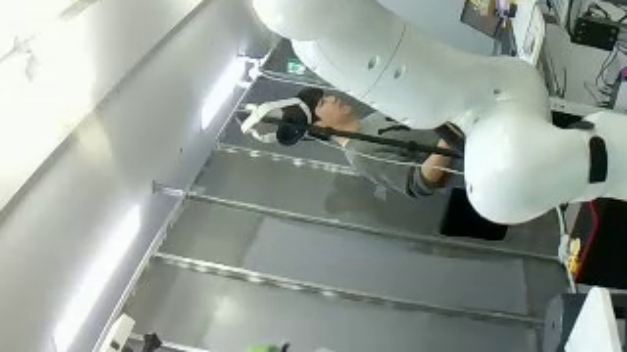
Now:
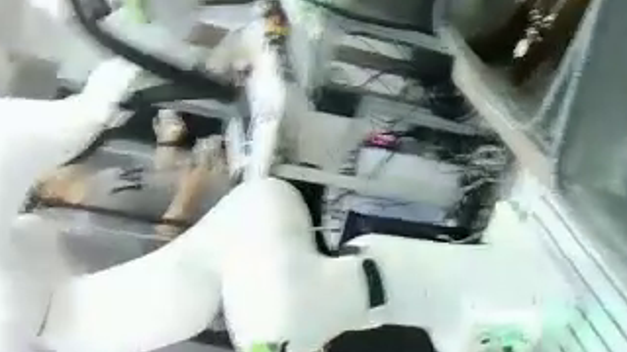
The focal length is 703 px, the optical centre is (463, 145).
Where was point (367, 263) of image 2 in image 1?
[596, 139]
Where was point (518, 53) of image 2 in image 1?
out of view
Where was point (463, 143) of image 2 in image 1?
out of view
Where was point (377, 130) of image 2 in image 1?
out of view
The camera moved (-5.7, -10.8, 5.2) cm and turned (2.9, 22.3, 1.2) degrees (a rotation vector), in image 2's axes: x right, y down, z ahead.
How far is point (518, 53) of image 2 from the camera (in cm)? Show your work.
Match in image 1: out of view, so can't triangulate
Estimated depth ≈ 71.0 cm
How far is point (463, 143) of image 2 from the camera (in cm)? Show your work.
Match in image 1: out of view, so can't triangulate
Estimated depth ≈ 243.0 cm
